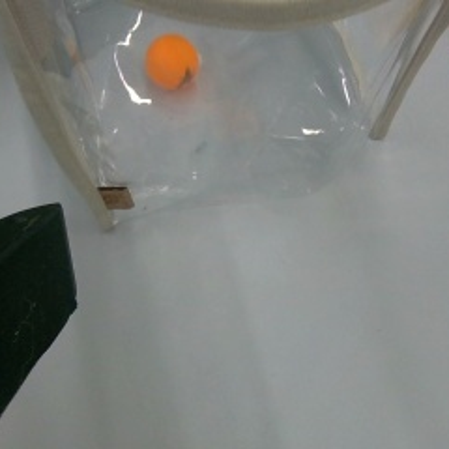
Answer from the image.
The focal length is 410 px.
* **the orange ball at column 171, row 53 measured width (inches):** 1.6
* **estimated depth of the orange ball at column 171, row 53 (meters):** 0.307
